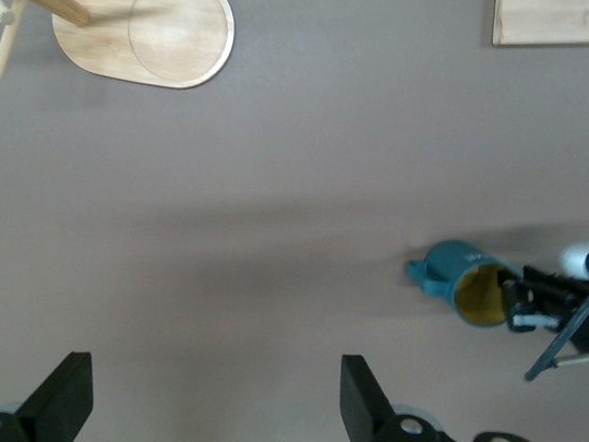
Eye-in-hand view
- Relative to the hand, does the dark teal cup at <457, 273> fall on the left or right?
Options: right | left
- right
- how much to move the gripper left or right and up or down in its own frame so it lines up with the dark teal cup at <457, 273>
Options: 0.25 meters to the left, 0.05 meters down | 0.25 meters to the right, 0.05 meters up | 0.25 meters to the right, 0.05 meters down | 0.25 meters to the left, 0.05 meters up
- 0.25 meters to the right, 0.05 meters down
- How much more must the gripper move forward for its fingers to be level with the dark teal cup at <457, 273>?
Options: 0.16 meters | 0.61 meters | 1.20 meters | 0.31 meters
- 0.31 meters
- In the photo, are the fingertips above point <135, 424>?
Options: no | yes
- yes
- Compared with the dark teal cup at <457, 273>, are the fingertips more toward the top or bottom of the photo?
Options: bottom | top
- bottom
